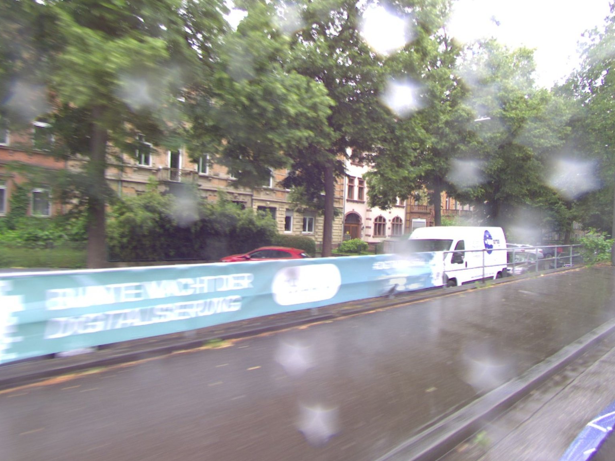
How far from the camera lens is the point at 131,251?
58.5 feet

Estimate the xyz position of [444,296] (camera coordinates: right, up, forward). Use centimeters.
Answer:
(270, -126, 802)

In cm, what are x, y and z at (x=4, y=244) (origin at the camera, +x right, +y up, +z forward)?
(-1165, -52, 1452)

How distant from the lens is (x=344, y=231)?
40285 millimetres

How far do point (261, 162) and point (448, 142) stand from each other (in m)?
15.4

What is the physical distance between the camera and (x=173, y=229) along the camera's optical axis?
19.1 meters

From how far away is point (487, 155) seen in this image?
82.3 feet

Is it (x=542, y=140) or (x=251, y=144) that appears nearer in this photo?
(x=251, y=144)

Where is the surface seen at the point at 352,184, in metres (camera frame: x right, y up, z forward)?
(4.60, 4.54, 41.03)

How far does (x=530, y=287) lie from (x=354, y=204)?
3164 centimetres

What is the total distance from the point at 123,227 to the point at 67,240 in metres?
3.28

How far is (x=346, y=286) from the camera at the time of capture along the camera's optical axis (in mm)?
6287

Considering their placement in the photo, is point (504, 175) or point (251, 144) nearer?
point (251, 144)

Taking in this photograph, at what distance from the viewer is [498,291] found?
919 centimetres

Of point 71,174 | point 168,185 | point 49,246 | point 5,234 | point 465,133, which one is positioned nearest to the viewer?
point 71,174

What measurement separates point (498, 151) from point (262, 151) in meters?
20.1

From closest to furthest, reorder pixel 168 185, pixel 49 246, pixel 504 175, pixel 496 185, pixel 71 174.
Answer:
pixel 71 174 < pixel 49 246 < pixel 168 185 < pixel 504 175 < pixel 496 185

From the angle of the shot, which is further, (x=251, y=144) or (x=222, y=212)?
(x=222, y=212)

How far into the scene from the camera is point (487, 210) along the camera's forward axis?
35306 millimetres

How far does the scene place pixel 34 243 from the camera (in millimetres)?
17905

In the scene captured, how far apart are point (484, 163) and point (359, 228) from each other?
1974 cm

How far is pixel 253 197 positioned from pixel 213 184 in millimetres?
3835

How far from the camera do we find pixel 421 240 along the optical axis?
599 inches
